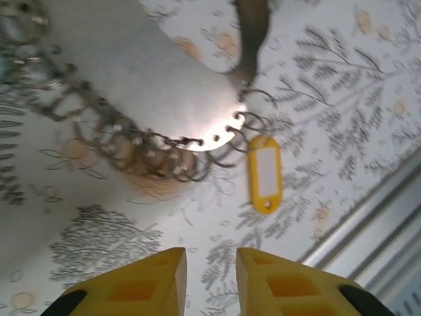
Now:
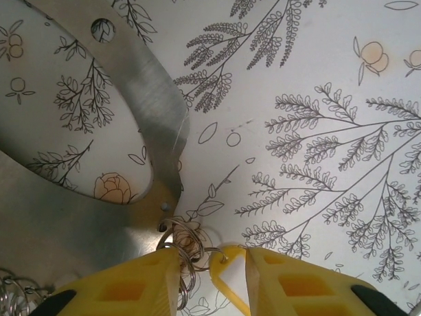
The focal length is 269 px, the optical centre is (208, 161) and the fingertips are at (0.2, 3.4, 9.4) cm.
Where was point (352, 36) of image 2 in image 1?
[354, 3]
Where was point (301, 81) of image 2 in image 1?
[322, 20]
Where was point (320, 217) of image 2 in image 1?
[315, 120]
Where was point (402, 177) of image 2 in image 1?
[364, 107]
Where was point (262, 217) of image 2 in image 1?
[280, 108]
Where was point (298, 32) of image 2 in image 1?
out of view
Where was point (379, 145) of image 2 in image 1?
[356, 80]
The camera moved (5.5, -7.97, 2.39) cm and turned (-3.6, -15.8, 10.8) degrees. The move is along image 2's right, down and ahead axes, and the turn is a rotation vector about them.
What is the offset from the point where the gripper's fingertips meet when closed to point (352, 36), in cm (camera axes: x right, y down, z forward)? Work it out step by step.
In image 1: (354, 3)
Lens distortion: small
With the camera's turn undone = (354, 3) rotated by (3.6, 15.8, -10.8) degrees = (434, -98)
Disparity in y = -98 - 36 = -134 px
Pixels from centre = -98 - 161 = -259 px
Depth = (focal length * move down - pixels from centre * move ahead) / disparity = (269 * (-7.97) - (-259) * 2.39) / (-134) = (-2143.93 - (-619.01)) / (-134) = -1524.92 / (-134) = 11.4 cm
Right of the camera: about 6.3 cm
Down from the camera: about -5.3 cm
From the fingertips = (right, down, depth) - fingertips = (6.3, -5.3, 11.4) - (0.2, 3.4, 9.4) = (6.1, -8.7, 2.0) cm
Between the fingers? no
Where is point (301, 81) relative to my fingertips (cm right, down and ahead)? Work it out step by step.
In image 1: (322, 20)
Lens distortion: small
With the camera's turn undone = (322, 20) rotated by (3.6, 15.8, -10.8) degrees = (392, -60)
Disparity in y = -60 - 81 = -141 px
Pixels from centre = -60 - 161 = -221 px
Depth = (focal length * move down - pixels from centre * move ahead) / disparity = (269 * (-7.97) - (-221) * 2.39) / (-141) = (-2143.93 - (-528.19)) / (-141) = -1615.74 / (-141) = 11.5 cm
Right of the camera = (x - centre x) * depth / focal length = (301 - 208) * 11.5 / 269 = 4.0 cm
Down from the camera = (y - centre y) * depth / focal length = (81 - 161) * 11.5 / 269 = -3.4 cm
From the fingertips = (right, down, depth) - fingertips = (4.0, -3.4, 11.5) - (0.2, 3.4, 9.4) = (3.8, -6.8, 2.1) cm
Between the fingers? no
